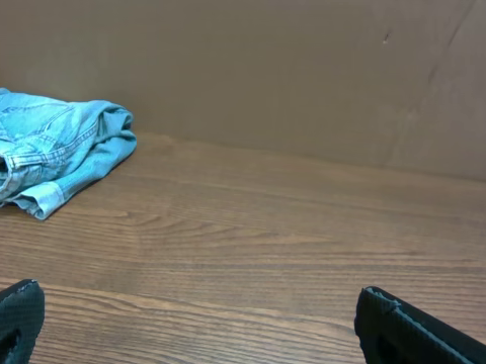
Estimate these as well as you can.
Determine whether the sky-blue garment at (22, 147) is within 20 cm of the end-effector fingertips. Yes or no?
No.
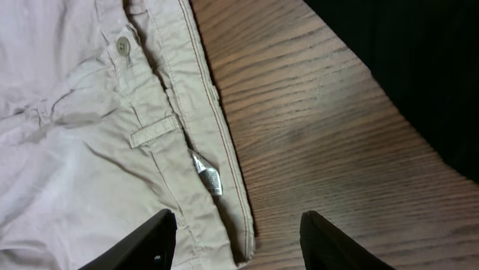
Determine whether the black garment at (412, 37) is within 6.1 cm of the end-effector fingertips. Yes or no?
No.
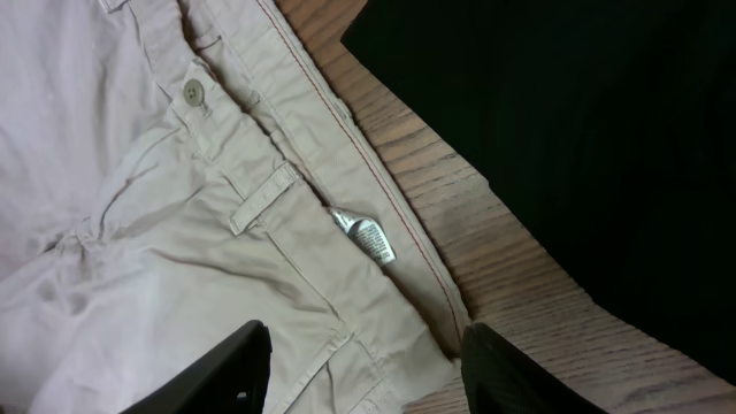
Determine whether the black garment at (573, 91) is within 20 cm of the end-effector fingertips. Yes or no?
Yes.
